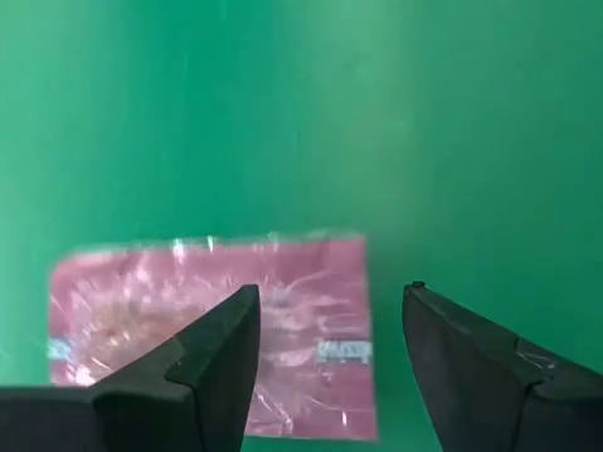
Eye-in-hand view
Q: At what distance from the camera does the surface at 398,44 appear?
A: 5.8 inches
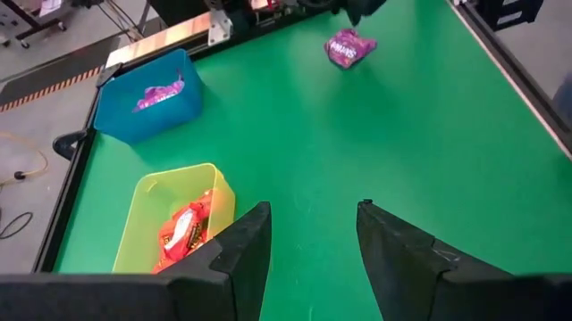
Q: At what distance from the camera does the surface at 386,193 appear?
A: 13.6 inches
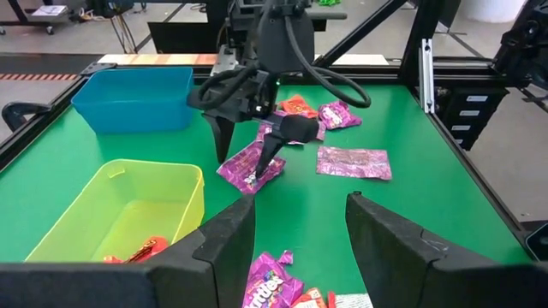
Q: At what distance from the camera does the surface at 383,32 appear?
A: 122.2 inches
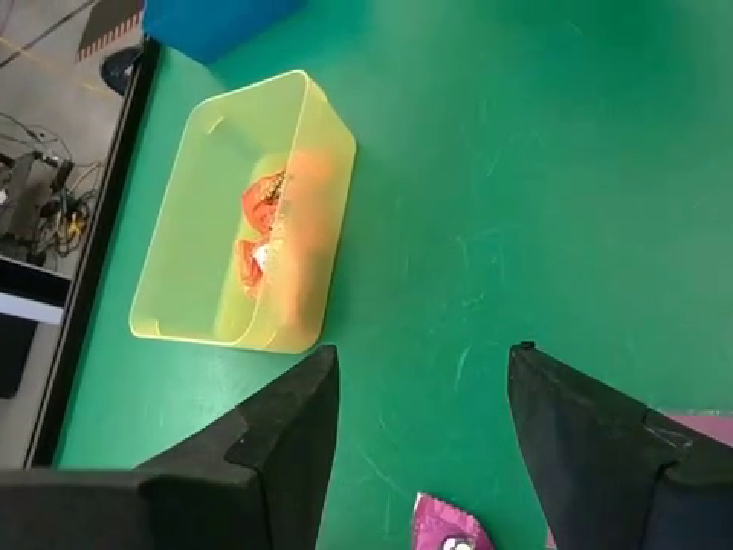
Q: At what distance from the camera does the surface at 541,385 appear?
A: 3.4 inches
